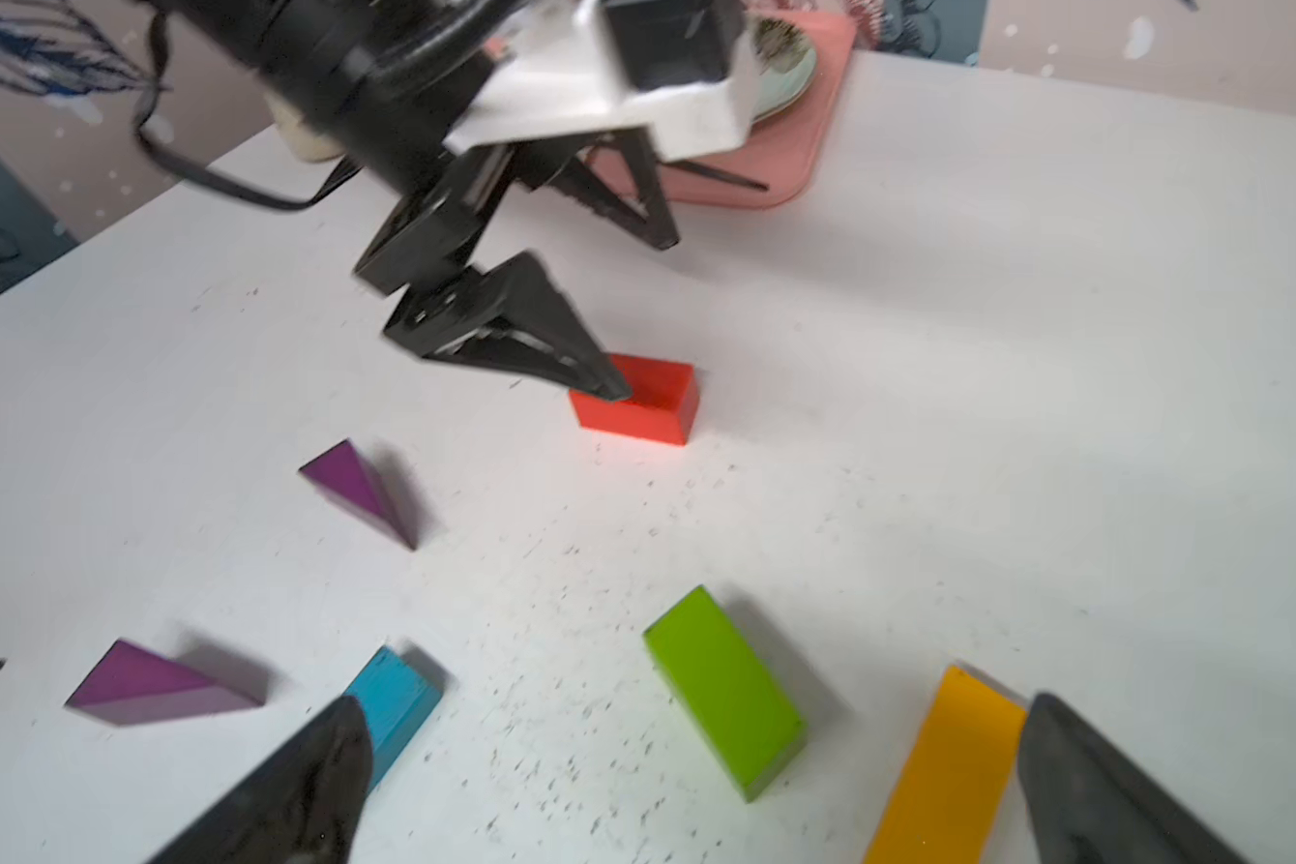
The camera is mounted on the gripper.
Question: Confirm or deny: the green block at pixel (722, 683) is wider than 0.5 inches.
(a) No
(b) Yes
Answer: b

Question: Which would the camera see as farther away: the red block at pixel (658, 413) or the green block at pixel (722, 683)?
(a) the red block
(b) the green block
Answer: a

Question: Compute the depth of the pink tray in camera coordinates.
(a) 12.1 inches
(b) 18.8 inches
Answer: b

